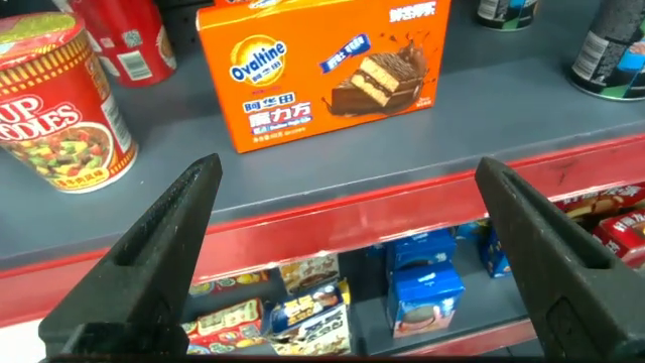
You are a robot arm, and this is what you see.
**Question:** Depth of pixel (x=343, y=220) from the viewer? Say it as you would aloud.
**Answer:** Twenty-four centimetres

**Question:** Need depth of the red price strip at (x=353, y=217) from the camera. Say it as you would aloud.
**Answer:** Twenty-four centimetres

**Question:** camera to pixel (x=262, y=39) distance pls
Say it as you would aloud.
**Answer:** Twenty-one centimetres

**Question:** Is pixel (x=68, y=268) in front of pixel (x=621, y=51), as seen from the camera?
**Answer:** Yes

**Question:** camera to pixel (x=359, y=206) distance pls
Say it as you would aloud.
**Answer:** Twenty-three centimetres

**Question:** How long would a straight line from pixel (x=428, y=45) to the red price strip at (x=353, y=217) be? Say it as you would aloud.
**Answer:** Fourteen centimetres

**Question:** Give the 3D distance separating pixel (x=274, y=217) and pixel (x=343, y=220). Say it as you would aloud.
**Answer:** Five centimetres

